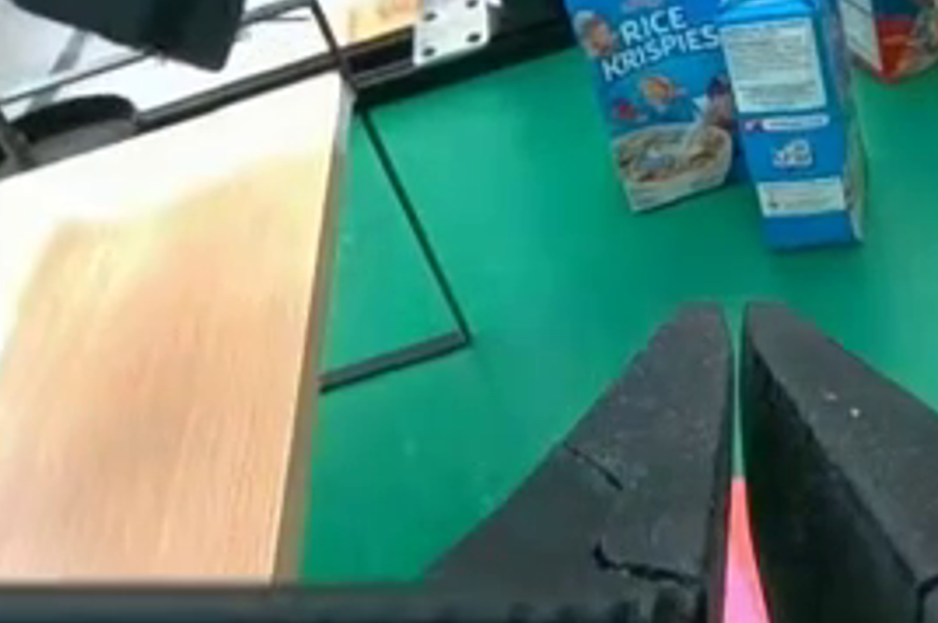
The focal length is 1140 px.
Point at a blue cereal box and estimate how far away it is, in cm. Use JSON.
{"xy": [785, 68], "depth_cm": 45.0}
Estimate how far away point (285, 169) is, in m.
0.39
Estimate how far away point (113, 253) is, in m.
0.37
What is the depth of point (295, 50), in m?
0.80
